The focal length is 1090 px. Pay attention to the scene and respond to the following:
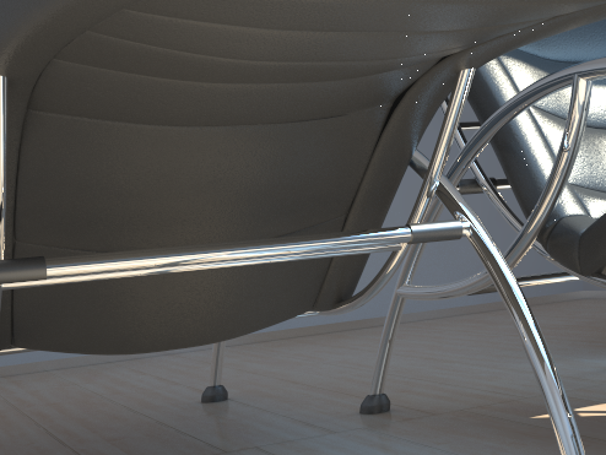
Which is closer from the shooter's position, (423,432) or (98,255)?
(98,255)

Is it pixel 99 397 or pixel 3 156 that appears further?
pixel 99 397

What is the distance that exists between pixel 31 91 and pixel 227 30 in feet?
1.33

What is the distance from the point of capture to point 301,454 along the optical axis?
216cm

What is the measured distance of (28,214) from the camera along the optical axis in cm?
162

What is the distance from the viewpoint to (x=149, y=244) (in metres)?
1.71

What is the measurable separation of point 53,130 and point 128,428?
1375 millimetres

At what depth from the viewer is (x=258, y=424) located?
257 cm

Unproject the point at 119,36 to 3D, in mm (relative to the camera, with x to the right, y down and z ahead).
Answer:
(-185, -194, 1143)

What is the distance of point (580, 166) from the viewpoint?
2.06 metres

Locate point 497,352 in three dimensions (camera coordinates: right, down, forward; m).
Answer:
(0.63, 0.41, 3.50)

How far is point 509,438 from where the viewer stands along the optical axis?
209cm

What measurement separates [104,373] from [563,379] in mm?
1929

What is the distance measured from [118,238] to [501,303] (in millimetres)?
3747

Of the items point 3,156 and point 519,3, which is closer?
point 519,3

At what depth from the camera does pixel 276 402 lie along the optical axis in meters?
2.89

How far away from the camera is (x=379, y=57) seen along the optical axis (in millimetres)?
1242

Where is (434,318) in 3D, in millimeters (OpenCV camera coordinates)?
(619, 426, 5066)

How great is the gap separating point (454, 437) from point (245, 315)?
534mm

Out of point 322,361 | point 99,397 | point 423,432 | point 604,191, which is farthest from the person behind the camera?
point 322,361

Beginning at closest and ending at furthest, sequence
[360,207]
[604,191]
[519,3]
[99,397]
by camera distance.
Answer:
[519,3], [360,207], [604,191], [99,397]

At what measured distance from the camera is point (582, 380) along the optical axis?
8.94 feet

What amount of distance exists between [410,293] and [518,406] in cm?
39
